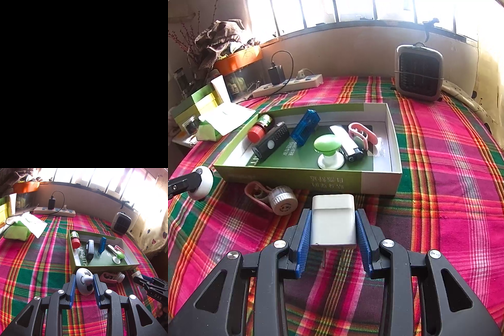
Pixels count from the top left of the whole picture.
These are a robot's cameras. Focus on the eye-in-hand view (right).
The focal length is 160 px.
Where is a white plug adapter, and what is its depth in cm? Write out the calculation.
Pixel: (333, 222)
Edges: (311, 221), (355, 221)
Size in the image = 355 - 311 = 44 px
Physical size ≈ 3.1 cm
Distance = focal length · physical size / size in the image = 160 · 3.1 / 44 = 11.3 cm
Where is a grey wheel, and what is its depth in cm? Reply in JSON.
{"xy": [273, 199], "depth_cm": 14.8}
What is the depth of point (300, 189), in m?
0.181
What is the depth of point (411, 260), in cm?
6.7
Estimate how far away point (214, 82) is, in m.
0.425
